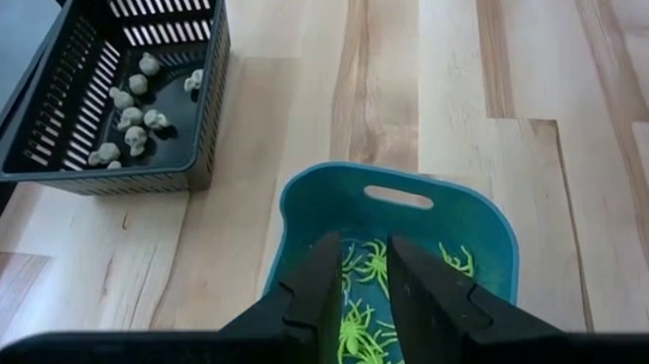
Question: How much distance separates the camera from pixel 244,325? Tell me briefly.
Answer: Pixel 244,325 has a depth from the camera of 6 cm.

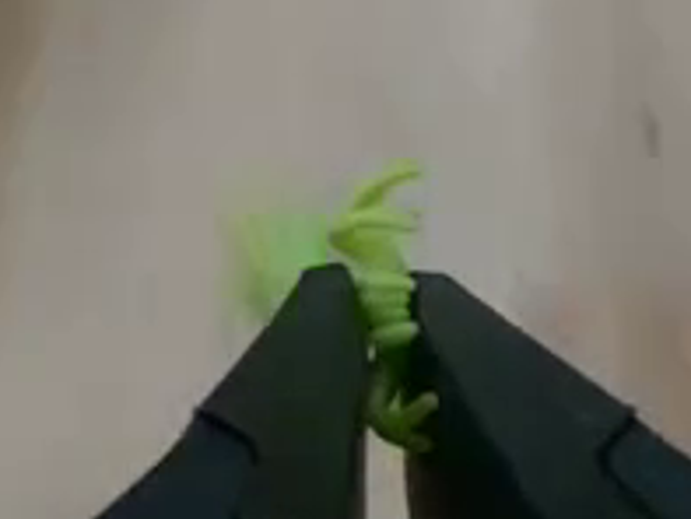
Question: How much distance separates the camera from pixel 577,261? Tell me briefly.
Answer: Pixel 577,261 has a depth from the camera of 19 cm.

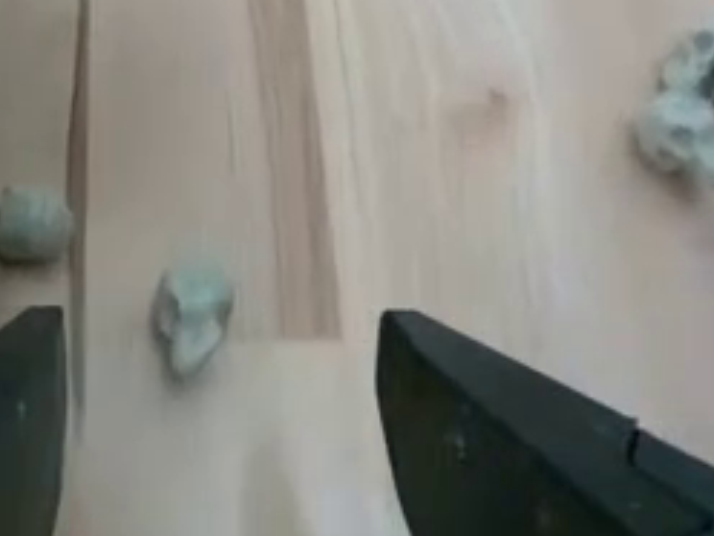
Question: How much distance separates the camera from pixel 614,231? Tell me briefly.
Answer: Pixel 614,231 has a depth from the camera of 18 cm.

